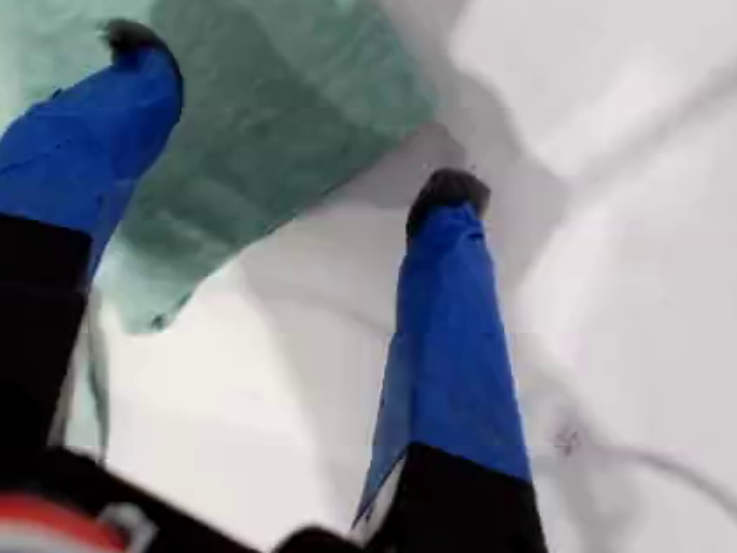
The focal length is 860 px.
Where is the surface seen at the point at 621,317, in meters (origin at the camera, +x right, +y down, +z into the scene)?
(0.058, 0.009, 0.195)

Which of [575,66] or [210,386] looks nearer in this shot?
[575,66]

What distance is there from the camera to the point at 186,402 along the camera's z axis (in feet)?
0.850

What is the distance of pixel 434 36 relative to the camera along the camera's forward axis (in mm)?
183

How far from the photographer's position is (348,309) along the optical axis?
222 mm

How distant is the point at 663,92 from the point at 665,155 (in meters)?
0.013

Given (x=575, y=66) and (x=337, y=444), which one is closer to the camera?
(x=575, y=66)

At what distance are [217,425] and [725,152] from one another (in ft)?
0.527

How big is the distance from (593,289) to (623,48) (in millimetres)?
54

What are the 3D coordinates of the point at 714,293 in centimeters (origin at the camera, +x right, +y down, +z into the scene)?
(7.5, 0.4, 18.4)

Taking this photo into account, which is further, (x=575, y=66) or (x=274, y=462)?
(x=274, y=462)

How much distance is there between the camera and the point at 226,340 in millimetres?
242

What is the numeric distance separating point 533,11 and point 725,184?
5.2cm

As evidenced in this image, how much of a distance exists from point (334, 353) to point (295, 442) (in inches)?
1.42

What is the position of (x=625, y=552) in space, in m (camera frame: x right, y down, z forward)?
(0.067, 0.072, 0.224)

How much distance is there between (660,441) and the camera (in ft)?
0.674

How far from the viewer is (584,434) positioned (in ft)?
0.698

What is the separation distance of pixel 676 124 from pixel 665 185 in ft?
0.044

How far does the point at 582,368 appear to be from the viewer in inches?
8.07

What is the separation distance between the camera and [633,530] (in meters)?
0.220

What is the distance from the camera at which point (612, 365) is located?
7.92 inches
